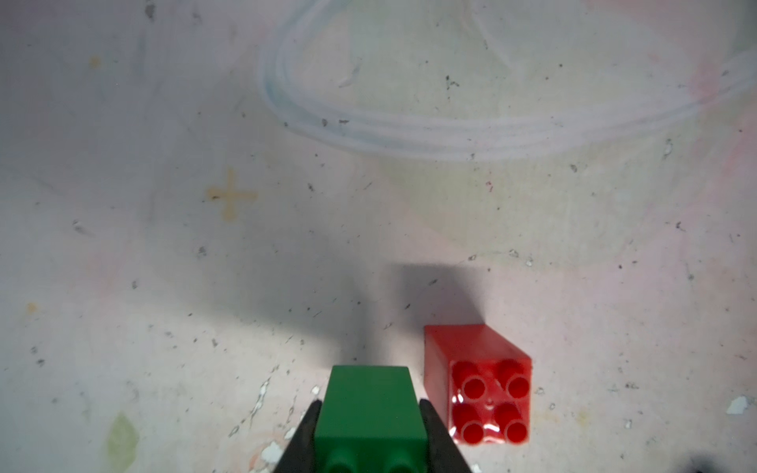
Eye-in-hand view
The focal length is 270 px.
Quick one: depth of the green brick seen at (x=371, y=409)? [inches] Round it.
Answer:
3 inches.
